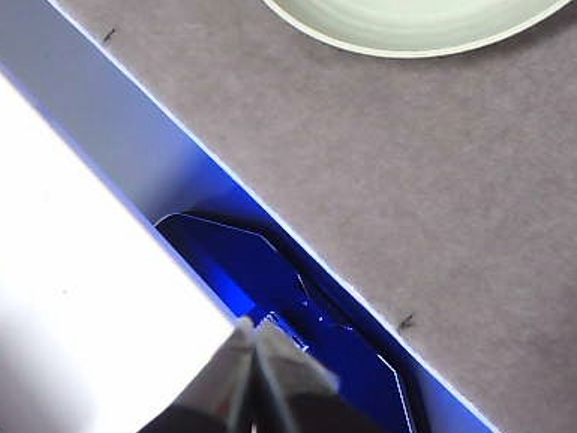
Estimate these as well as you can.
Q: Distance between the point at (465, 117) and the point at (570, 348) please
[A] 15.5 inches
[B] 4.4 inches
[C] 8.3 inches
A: B
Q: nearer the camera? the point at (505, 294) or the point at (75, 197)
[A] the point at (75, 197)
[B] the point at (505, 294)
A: B
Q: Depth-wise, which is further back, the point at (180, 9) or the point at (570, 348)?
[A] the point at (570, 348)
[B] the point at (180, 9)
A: B
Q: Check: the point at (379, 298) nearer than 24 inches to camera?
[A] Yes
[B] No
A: A
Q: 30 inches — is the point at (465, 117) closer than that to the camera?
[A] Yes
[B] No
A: A
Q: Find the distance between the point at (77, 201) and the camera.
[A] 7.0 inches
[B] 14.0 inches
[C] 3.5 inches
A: B
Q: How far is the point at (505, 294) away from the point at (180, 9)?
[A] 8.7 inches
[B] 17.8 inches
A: A
